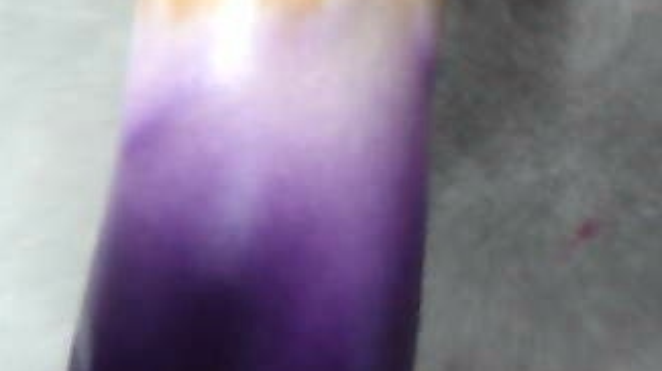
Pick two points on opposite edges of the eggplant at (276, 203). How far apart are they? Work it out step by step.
Actual size: about 3.2 cm
Edges: (111, 194), (424, 212)
Size in the image = sqrt((424 - 111)^2 + (212 - 194)^2) = 314 px
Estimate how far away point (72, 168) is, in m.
0.16
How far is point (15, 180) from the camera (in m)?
0.16
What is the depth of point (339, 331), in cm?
8.5
